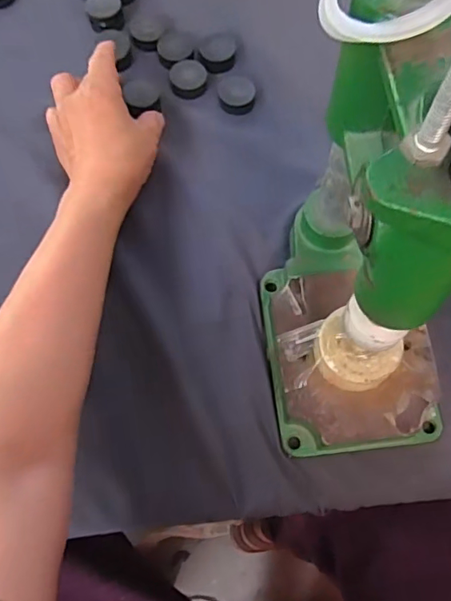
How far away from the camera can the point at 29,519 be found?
0.791 ft

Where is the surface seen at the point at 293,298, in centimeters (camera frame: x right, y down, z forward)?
(5.1, 0.0, 37.7)

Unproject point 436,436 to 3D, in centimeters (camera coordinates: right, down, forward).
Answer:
(15.5, 10.0, 35.9)

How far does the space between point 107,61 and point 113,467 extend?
316 millimetres

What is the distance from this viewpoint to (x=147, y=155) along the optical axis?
0.416m

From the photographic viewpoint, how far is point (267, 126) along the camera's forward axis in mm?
474

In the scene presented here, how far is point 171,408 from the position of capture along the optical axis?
1.207ft

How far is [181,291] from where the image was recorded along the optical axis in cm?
40.4

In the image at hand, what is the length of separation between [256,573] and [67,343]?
604mm

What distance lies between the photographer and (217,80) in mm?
493

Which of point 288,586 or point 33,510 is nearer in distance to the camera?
point 33,510

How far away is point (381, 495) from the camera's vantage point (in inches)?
14.13

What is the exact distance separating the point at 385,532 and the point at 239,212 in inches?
11.57

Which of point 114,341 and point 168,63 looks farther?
point 168,63

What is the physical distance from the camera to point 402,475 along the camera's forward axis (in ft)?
1.185

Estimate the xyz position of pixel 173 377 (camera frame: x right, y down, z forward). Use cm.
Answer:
(-3.8, 5.8, 37.4)

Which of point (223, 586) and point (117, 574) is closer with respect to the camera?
point (117, 574)

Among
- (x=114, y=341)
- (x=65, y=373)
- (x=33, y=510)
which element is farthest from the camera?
(x=114, y=341)

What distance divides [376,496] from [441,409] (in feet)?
0.270

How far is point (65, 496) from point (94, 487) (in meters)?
0.073

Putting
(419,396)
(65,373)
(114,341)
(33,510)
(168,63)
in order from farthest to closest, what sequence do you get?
1. (168,63)
2. (114,341)
3. (419,396)
4. (65,373)
5. (33,510)

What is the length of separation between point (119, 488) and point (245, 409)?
0.350 ft

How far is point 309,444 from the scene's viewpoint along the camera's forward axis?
35.9 cm
